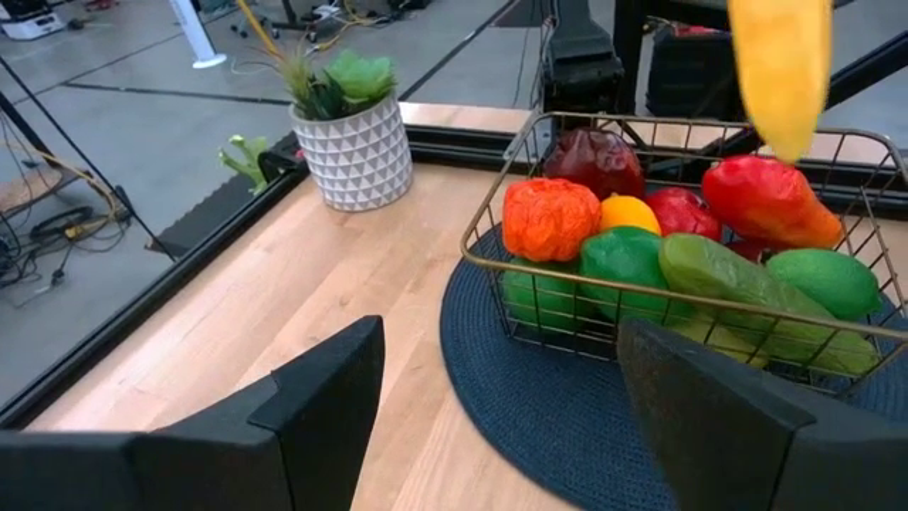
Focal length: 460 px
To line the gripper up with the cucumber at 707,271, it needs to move 133 millimeters right.
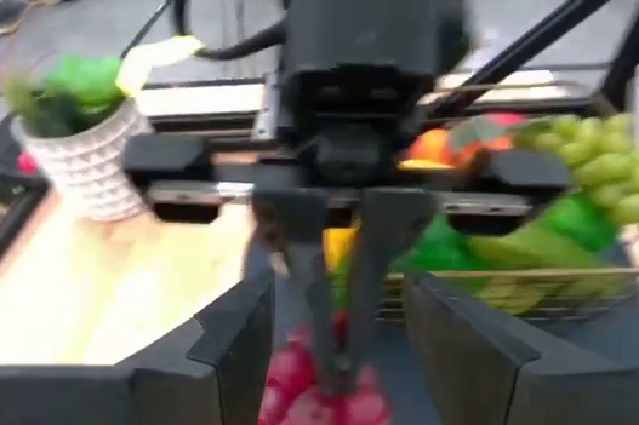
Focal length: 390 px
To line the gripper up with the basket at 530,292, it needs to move 160 millimeters right.
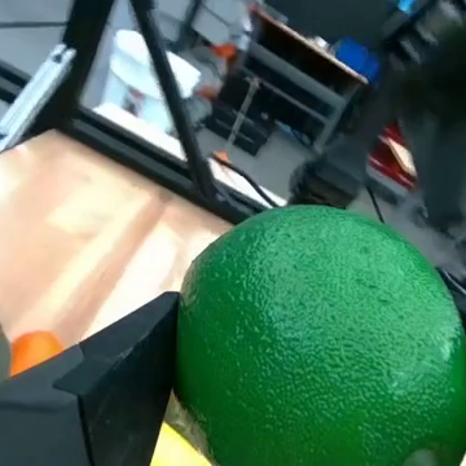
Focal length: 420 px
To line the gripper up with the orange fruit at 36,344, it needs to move 153 millimeters left.
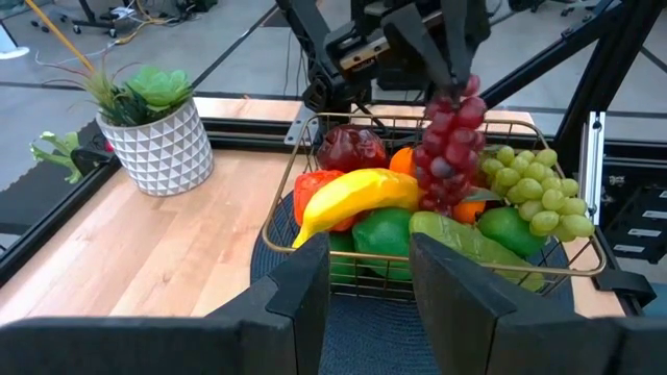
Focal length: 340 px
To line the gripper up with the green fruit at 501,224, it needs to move 147 millimeters right.
